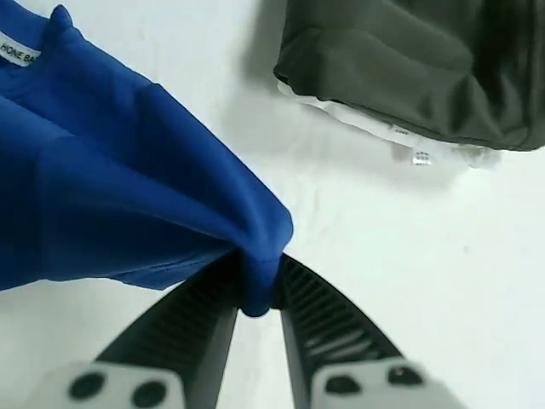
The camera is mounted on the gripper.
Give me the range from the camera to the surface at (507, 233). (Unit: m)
~0.276 meters
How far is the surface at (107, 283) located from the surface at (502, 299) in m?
~0.256 meters
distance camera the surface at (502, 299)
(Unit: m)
~0.269 meters
